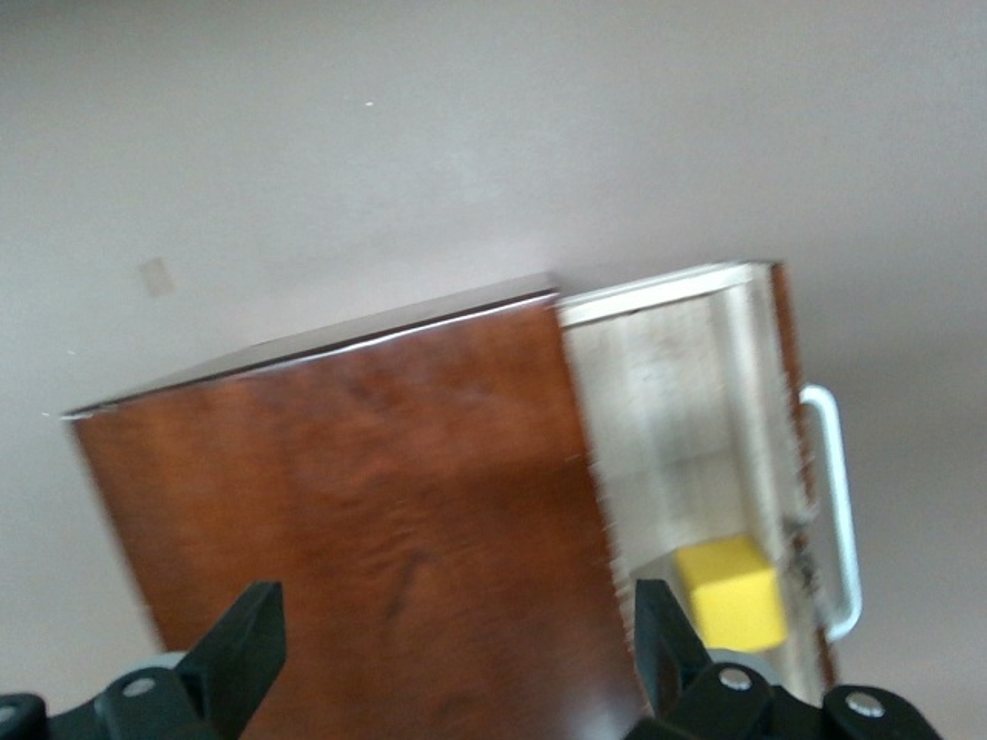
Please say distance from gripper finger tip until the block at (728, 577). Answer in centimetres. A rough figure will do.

Around 25 cm to the block at (728, 577).

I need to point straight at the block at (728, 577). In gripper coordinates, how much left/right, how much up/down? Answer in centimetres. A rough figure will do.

The gripper should go 15 cm right and 8 cm down.

